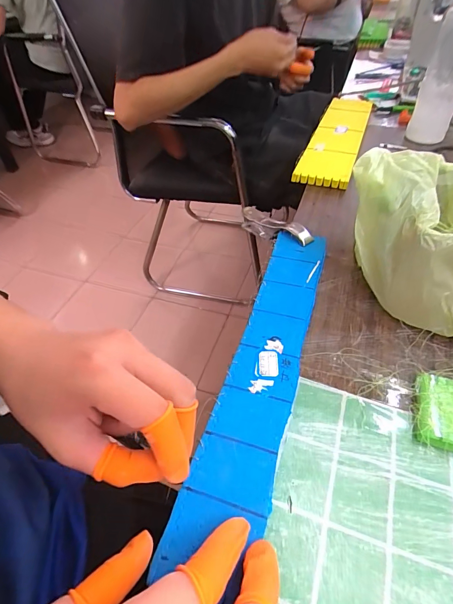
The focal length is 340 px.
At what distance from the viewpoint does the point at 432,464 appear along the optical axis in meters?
0.242

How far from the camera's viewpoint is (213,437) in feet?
0.813

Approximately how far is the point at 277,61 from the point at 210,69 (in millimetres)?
145

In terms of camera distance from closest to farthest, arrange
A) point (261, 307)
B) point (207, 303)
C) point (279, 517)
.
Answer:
point (279, 517), point (261, 307), point (207, 303)

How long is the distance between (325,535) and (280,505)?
0.031 m

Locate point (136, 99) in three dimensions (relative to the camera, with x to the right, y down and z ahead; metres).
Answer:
(-0.185, -0.415, 0.703)

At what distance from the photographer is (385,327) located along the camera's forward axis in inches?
12.90

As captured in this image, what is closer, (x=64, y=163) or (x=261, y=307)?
(x=261, y=307)

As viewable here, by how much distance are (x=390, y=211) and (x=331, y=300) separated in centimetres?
10.0

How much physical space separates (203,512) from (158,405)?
0.265ft

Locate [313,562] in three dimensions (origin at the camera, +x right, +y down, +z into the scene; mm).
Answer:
(52, 157, 207)

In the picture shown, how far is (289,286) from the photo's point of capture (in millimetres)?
351

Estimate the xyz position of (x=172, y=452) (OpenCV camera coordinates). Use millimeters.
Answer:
(-31, 88, 201)

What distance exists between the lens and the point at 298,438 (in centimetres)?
25.7

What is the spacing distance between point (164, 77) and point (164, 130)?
251 mm

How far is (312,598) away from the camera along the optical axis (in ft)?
0.641

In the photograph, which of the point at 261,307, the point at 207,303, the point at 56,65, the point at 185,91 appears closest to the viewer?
the point at 261,307

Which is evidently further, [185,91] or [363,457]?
[185,91]

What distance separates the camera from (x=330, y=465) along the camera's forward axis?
242mm

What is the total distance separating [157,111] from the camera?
2.379 feet

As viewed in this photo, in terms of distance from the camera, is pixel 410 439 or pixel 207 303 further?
pixel 207 303

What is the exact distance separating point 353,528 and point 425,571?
0.042 metres

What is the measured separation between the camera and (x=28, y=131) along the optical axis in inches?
92.82
